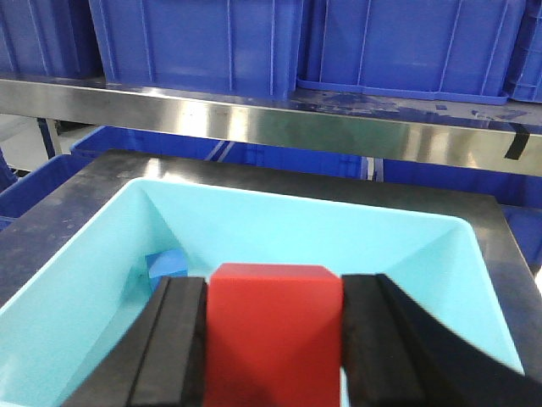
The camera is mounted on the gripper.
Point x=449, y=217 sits 14.7 inches from the camera.
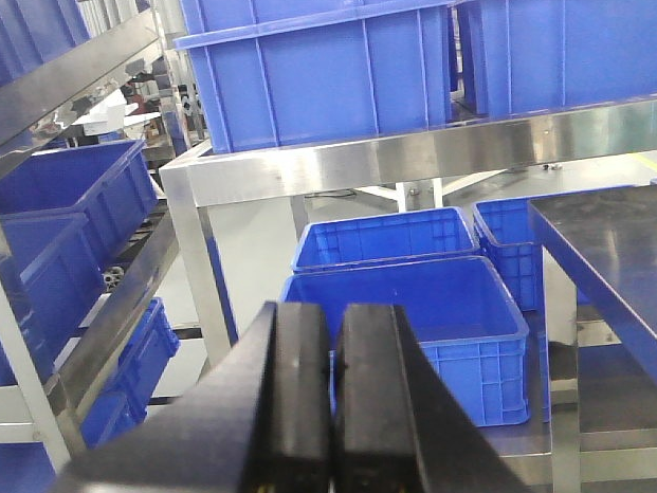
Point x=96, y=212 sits 42.5 inches from the camera.
